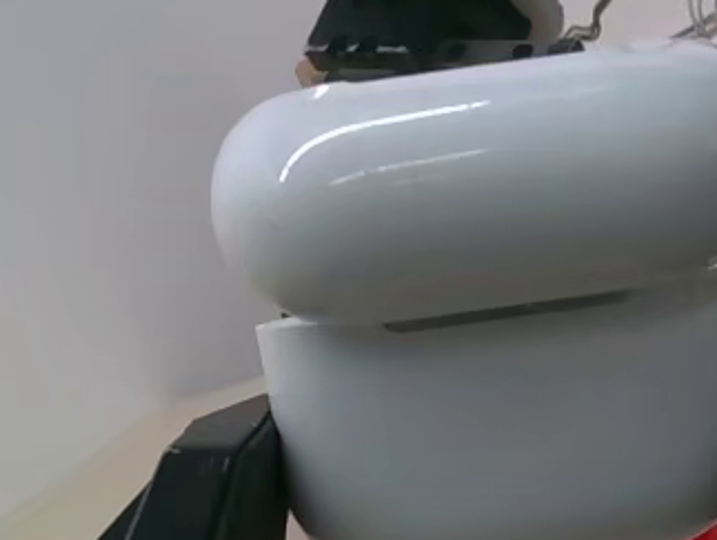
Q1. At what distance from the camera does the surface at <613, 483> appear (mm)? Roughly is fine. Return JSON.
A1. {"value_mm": 81}

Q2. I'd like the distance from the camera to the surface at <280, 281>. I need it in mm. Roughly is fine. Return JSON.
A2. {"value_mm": 76}

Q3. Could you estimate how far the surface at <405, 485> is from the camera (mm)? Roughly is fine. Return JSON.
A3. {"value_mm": 83}

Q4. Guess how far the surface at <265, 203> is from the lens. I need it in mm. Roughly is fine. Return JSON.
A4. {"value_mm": 73}

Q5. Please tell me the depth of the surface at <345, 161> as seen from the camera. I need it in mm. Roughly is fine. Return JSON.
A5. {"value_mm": 72}

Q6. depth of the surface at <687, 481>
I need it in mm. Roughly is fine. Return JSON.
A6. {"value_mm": 80}

